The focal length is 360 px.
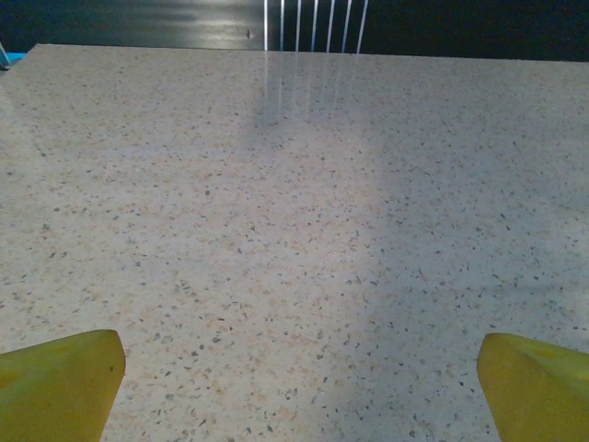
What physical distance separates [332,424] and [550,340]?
12.9cm

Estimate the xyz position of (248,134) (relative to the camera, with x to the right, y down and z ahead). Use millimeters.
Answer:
(-39, -73, 304)

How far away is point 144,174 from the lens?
10.36 inches

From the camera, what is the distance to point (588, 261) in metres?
0.230

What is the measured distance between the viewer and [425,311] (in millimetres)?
200

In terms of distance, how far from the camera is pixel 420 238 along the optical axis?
0.772 feet

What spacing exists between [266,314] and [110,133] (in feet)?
0.690

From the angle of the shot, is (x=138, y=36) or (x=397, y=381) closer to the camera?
(x=397, y=381)

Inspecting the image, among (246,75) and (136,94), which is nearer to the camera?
(136,94)

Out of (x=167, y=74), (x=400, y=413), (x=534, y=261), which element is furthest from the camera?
(x=167, y=74)

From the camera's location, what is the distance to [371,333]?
0.189m

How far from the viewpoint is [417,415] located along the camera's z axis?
0.163 metres

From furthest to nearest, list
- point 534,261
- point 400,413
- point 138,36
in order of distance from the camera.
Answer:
1. point 138,36
2. point 534,261
3. point 400,413

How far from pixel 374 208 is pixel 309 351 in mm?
113

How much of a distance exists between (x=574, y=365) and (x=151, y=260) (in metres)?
0.200

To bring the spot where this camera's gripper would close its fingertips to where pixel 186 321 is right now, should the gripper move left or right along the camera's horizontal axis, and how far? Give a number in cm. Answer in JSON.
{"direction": "left", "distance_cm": 5.8}

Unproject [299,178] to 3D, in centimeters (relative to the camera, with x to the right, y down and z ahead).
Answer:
(0.4, -3.2, 26.9)

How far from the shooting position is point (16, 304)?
0.620ft

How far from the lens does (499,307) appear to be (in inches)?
8.03

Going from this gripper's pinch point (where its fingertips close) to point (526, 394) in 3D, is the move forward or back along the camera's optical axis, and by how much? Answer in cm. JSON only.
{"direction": "back", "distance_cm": 1.8}

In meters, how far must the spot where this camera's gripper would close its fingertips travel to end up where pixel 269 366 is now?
0.090

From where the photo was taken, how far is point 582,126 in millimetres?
344

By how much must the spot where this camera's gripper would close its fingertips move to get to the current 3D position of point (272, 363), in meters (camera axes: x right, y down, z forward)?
(-0.012, 0.036, 0.083)

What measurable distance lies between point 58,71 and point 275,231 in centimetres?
31.2

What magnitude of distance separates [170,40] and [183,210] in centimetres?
27.5

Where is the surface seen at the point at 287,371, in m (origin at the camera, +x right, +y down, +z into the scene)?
(-0.003, 0.073, 0.173)
